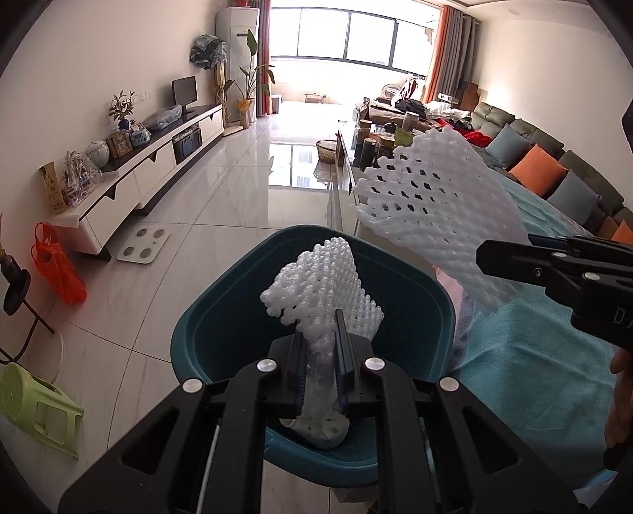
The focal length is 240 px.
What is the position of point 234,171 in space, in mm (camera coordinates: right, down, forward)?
(-681, -679, 1798)

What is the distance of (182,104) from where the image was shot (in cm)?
177.4

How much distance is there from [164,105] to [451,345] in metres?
2.59

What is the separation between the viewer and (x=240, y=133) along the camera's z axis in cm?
256.2

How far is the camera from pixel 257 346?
0.806 feet

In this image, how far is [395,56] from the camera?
343.5 cm

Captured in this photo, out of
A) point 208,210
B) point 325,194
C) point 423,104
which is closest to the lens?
point 208,210

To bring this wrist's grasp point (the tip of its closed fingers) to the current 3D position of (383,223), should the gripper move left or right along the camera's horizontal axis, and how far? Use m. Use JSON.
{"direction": "right", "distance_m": 0.036}

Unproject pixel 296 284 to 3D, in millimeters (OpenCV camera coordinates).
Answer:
(-10, 14, 115)

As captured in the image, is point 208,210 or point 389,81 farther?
point 389,81

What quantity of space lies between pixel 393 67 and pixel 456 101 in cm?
196.5

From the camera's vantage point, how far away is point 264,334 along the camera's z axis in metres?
0.25

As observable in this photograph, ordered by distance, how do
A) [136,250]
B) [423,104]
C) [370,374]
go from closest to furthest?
[370,374] < [136,250] < [423,104]

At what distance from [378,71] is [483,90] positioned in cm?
228.0

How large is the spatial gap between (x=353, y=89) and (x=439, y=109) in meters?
2.40

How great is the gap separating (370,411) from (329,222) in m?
1.36

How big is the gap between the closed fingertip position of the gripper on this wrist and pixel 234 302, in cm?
10.2

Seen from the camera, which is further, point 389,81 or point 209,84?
point 389,81

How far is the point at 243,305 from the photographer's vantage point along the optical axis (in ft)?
0.70

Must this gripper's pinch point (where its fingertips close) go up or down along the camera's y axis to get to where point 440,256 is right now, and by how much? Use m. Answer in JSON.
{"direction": "up", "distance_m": 0.034}

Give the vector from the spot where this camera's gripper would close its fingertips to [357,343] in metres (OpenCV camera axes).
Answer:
(0.016, 0.001, -0.036)

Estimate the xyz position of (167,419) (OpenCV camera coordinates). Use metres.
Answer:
(-0.047, 0.050, 0.051)

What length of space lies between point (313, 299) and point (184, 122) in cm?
214.0

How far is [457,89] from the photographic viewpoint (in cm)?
253.8

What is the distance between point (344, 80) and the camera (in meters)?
3.88

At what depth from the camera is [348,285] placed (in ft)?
0.44
